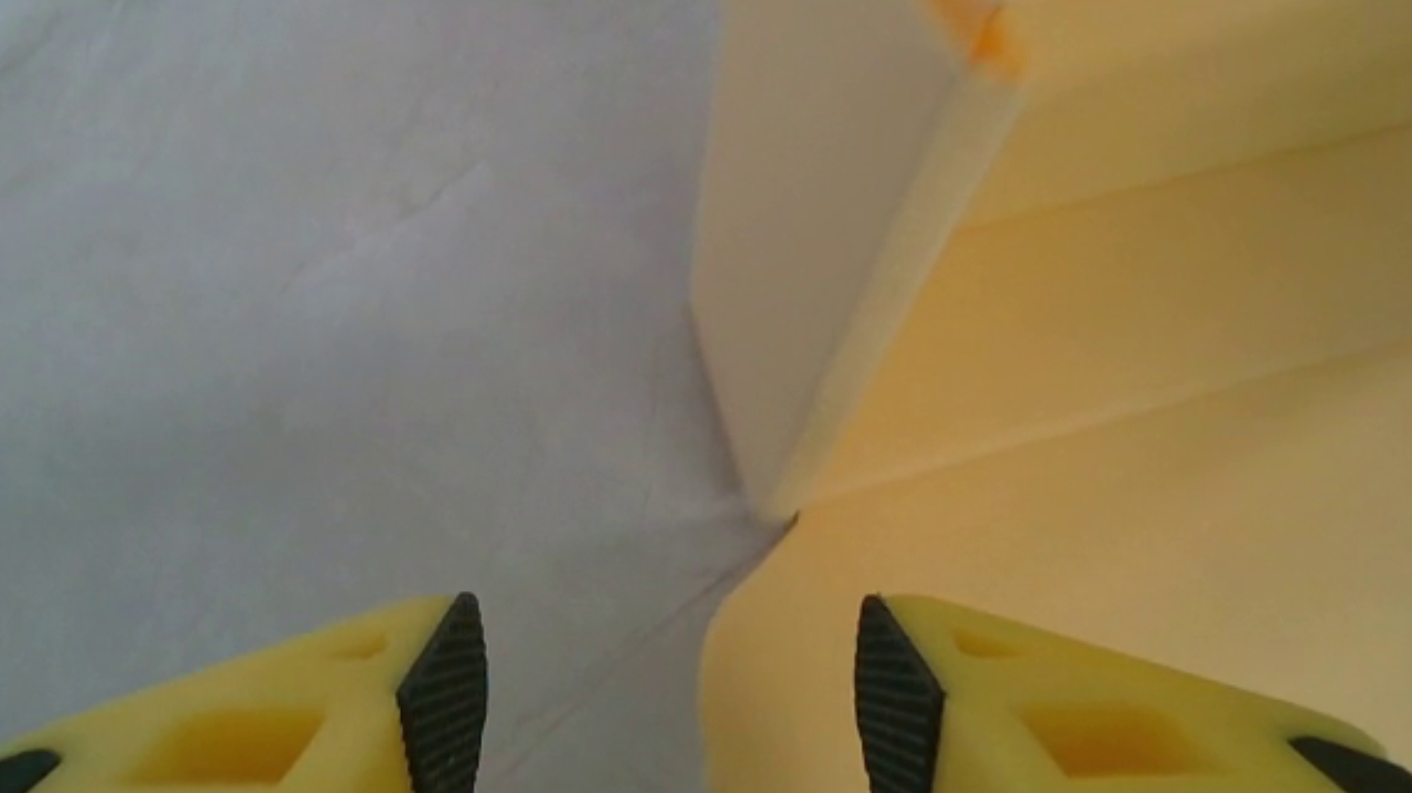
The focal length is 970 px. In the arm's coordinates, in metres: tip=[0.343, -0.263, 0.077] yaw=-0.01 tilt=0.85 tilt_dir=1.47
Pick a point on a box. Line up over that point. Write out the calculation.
Box: pixel (836, 207)
Where the gripper would land: (631, 658)
Error right in the picture: about 0.014 m
Error up in the picture: about 0.037 m
Picture right, in the arm's axes = (cos(yaw), sin(yaw)) = (cos(-0.01), sin(-0.01)) = (1.000, -0.010)
Picture up, in the arm's axes = (-sin(yaw), cos(yaw)) = (0.010, 1.000)
Move = error right * picture right + error up * picture up = 0.014 * (1.000, -0.010) + 0.037 * (0.010, 1.000) = (0.014, 0.037) m
Target = tip + move = (0.343, -0.263) + (0.014, 0.037) = (0.357, -0.226) m
Length of the move = sqrt(0.014^2 + 0.037^2) = 0.040 m
Lined up before moving (within 0.02 m)? 0.040 >= 0.02, so no
